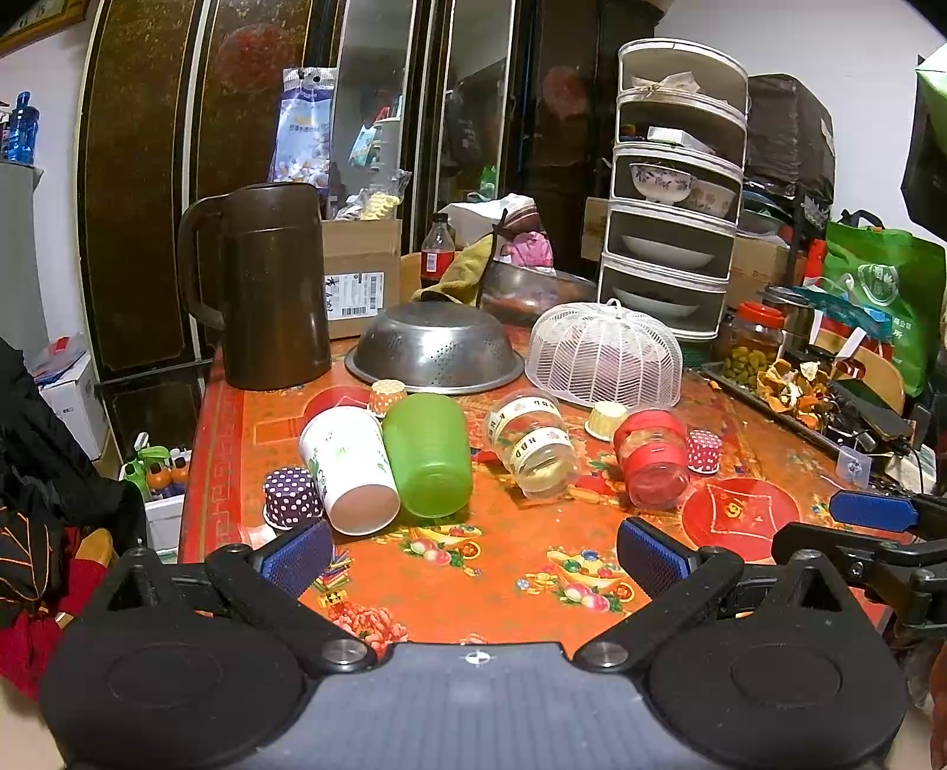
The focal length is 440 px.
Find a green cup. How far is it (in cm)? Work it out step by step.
Location: (425, 429)
Edge pixels: (419, 393), (437, 518)
Size in the image = √((437 - 419)² + (518 - 393)²) = 126 px
Physical size ≈ 9.8 cm
Distance from the camera = focal length · physical size / size in the image = 440 · 9.8 / 126 = 34.2 cm
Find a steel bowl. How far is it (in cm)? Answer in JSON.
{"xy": [448, 349], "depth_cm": 53.9}
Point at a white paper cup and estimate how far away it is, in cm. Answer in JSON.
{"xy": [340, 445], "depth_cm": 29.9}
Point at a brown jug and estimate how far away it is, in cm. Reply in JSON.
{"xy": [271, 319], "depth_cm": 48.1}
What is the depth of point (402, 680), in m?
0.054
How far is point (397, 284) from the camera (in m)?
0.690
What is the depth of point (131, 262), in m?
0.778
